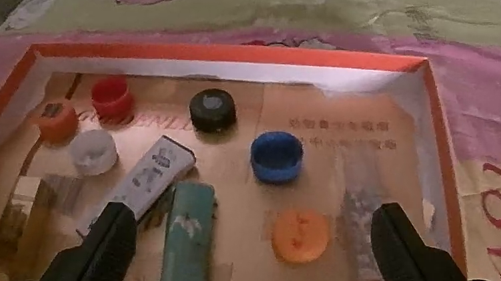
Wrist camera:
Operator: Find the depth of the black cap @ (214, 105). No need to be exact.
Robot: 26 cm.
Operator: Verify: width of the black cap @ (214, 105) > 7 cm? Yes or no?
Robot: No.
